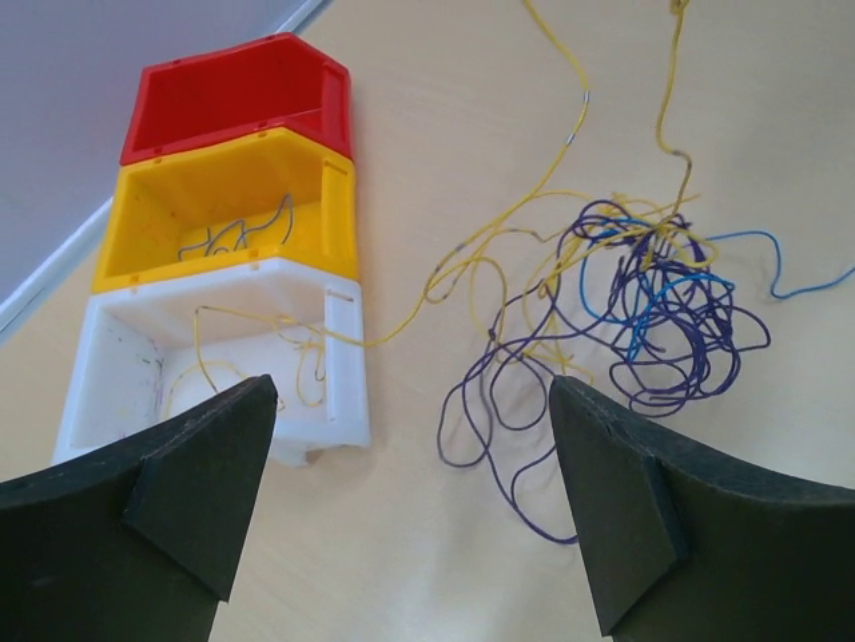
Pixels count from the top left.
> To centre the red bin located at 274,80 by extending the frame, which side should I extend, right or left?
Left.
> Laying a cloth over one half of the frame, left or right, which half leaves the part of the white bin located at 135,351 covered?
Left.
